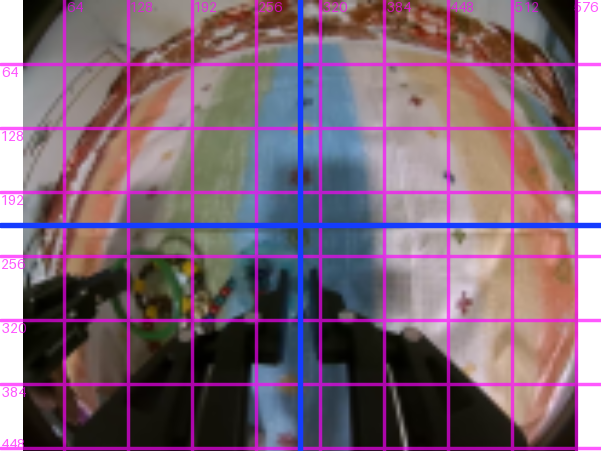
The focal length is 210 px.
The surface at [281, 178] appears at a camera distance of 0.194 m.
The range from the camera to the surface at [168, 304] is 0.161 m.
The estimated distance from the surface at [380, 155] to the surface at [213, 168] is 0.174 m.
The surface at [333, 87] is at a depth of 0.241 m.
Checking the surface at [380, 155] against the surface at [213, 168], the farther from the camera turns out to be the surface at [213, 168].
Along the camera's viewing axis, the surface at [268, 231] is 0.176 m out.
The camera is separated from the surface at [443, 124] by 0.189 m.
